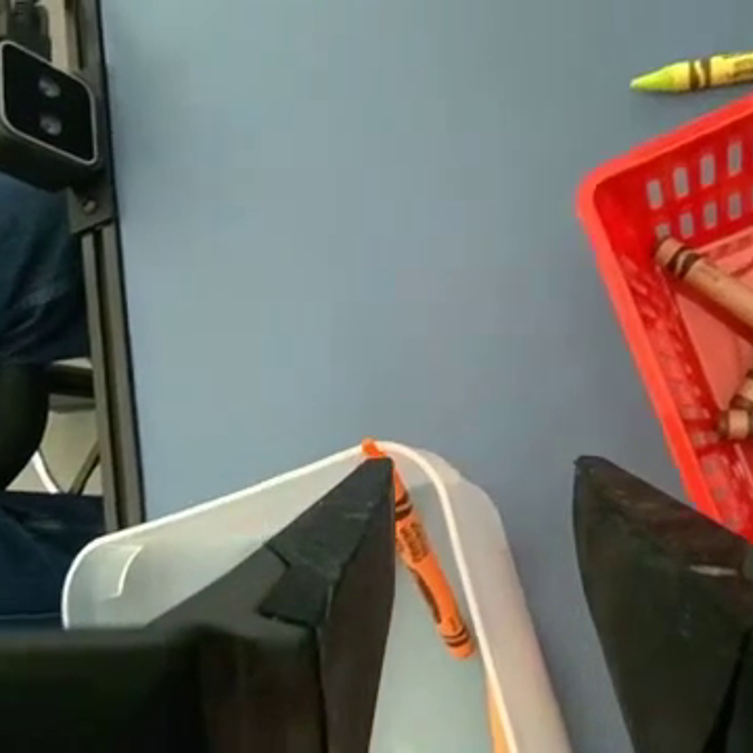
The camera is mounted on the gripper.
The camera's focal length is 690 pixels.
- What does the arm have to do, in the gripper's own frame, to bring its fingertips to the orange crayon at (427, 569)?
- Left 0.4 inches, down 2.5 inches, forward 2.5 inches.
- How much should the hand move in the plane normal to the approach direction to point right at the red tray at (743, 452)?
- Right 3.2 inches, down 1.4 inches.
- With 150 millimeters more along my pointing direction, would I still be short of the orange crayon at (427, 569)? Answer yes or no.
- no
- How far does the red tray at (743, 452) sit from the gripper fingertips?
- Approximately 4.8 inches.
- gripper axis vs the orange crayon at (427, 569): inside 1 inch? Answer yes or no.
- no
